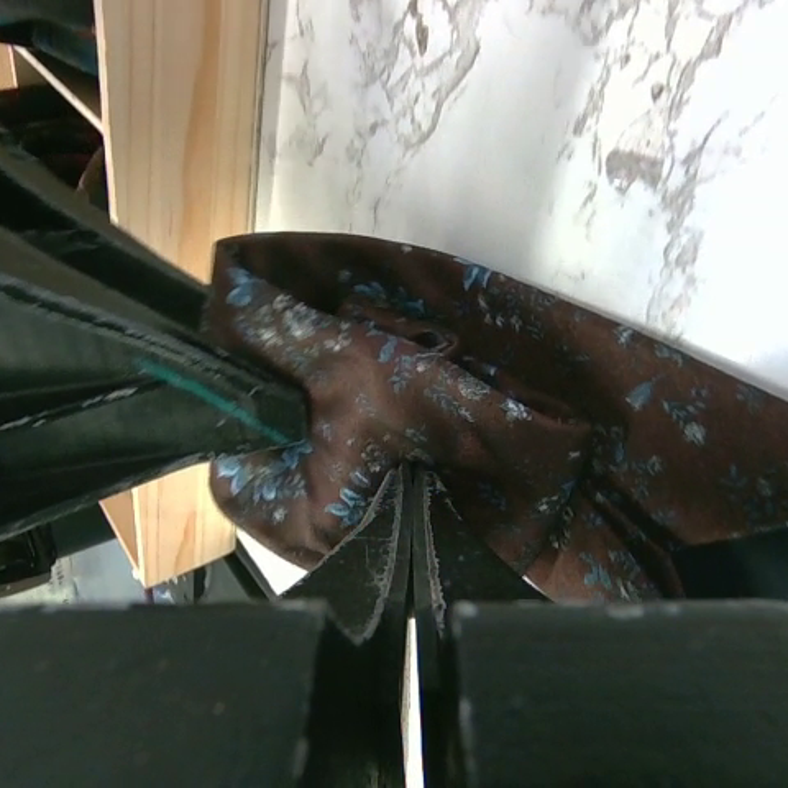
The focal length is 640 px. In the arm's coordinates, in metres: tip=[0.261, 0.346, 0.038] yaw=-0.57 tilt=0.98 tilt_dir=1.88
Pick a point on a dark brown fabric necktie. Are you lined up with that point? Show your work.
Dark brown fabric necktie: at (593, 450)
Going straight down, the gripper lands at: (489, 457)
Error right in the picture ≈ 0.031 m
Error up in the picture ≈ 0.011 m
Picture right, in the arm's axes = (cos(yaw), sin(yaw)) = (cos(-0.57), sin(-0.57)) = (0.842, -0.540)
Picture up, in the arm's axes = (-sin(yaw), cos(yaw)) = (0.540, 0.842)
Move = error right × picture right + error up × picture up = 0.031 × (0.842, -0.540) + 0.011 × (0.540, 0.842) = (0.032, -0.007) m
Goal = tip + move = (0.261, 0.346) + (0.032, -0.007) = (0.293, 0.339) m
Distance to move = √(0.032² + (-0.007)²) = 0.033 m
Lined up (within 0.02 m)? 0.033 ≥ 0.02, so no
